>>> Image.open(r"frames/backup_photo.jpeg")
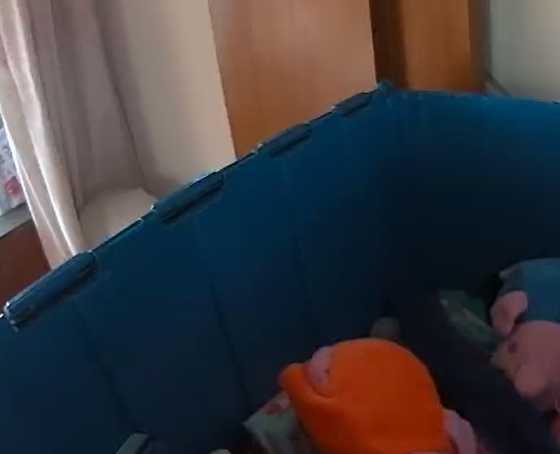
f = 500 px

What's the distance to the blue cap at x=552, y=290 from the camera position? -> 411 millimeters
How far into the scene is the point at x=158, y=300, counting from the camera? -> 299 millimeters
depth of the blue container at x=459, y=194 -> 513 millimeters
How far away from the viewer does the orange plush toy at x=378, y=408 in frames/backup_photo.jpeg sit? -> 294 millimeters
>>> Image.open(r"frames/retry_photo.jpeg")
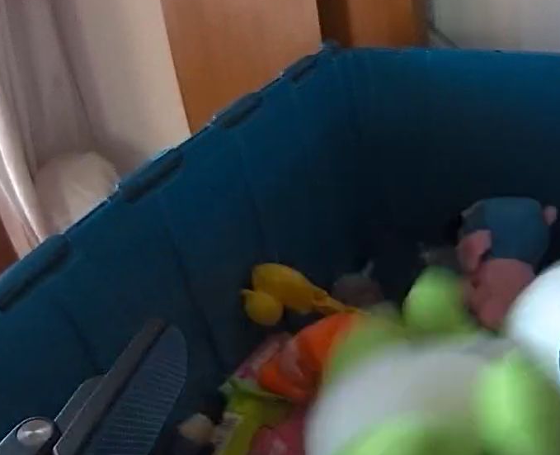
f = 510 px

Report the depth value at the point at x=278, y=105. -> 407 millimeters
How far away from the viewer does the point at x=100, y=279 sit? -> 282 millimeters
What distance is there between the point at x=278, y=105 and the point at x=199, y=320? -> 181 millimeters
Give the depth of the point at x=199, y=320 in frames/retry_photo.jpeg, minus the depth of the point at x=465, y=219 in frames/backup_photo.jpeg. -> -169 millimeters
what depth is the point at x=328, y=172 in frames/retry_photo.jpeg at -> 473 millimeters
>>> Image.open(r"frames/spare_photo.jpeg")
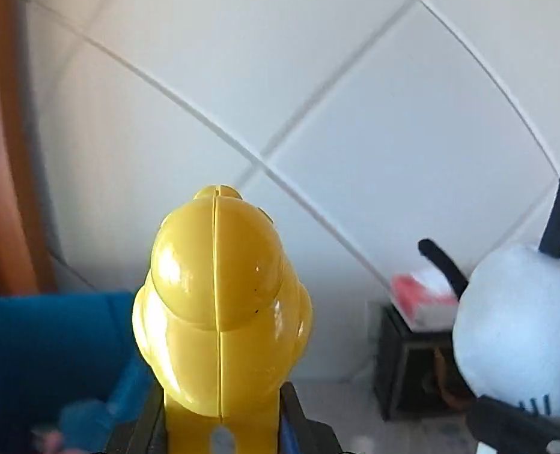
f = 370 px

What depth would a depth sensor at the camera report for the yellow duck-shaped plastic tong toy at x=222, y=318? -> 83 millimeters
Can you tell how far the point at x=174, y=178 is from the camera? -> 584 millimeters
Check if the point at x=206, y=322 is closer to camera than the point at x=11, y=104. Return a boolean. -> true
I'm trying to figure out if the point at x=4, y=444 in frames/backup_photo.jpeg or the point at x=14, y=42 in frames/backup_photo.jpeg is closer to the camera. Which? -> the point at x=4, y=444 in frames/backup_photo.jpeg
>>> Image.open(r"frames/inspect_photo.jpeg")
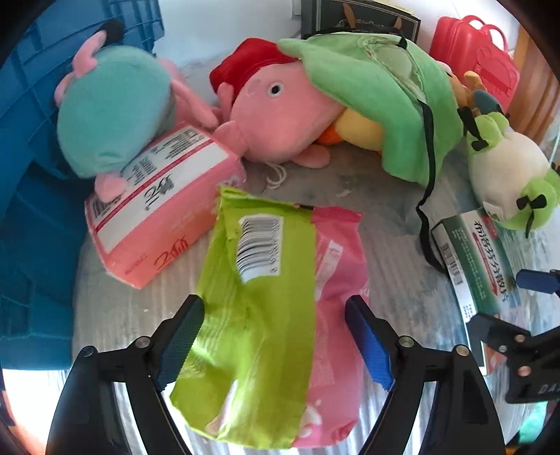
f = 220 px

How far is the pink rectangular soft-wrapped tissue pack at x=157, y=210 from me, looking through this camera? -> 114 millimeters
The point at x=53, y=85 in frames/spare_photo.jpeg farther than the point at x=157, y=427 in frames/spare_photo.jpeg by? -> 444 millimeters
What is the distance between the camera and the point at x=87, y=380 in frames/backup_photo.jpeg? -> 259 millimeters
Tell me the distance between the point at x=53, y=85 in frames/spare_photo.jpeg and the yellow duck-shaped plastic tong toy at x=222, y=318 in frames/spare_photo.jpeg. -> 644 millimeters
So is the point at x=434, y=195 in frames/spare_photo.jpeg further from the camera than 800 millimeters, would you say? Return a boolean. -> false
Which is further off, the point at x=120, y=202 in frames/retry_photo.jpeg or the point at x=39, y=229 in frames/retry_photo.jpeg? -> the point at x=39, y=229 in frames/retry_photo.jpeg
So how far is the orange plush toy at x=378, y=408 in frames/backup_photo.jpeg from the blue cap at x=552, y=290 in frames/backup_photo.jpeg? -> 230 millimeters
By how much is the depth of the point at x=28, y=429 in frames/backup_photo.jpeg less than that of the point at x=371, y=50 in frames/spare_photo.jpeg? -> 313 millimeters
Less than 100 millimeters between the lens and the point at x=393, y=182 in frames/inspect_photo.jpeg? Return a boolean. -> false
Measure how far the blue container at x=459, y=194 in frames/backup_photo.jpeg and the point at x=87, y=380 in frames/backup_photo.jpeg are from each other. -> 410 millimeters
